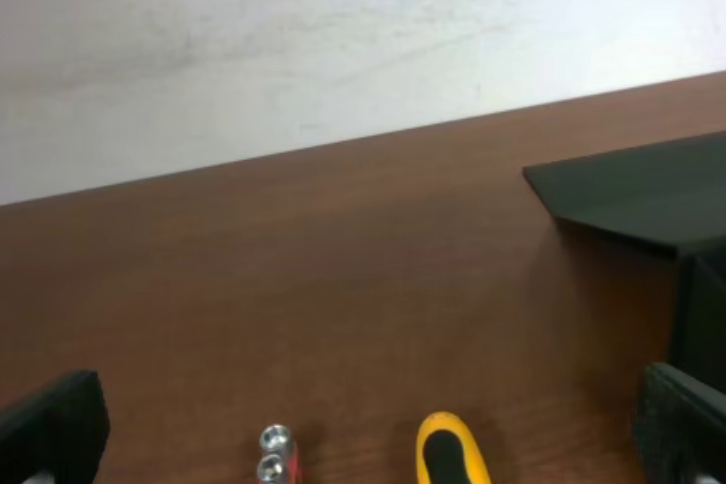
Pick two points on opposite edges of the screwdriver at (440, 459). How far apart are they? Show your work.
Physical span ≈ 2.8 cm
Edge pixels: (417, 459), (483, 459)
Span in the image = 483 - 417 = 66 px
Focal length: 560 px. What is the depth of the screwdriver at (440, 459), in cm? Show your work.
Distance from the camera = focal length · physical span / span in the image = 560 · 2.8 / 66 = 23.8 cm
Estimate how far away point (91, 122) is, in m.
0.596
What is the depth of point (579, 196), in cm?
45.5
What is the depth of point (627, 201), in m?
0.435
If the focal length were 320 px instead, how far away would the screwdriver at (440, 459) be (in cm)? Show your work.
Distance from the camera = focal length · physical span / span in the image = 320 · 2.8 / 66 = 13.6 cm
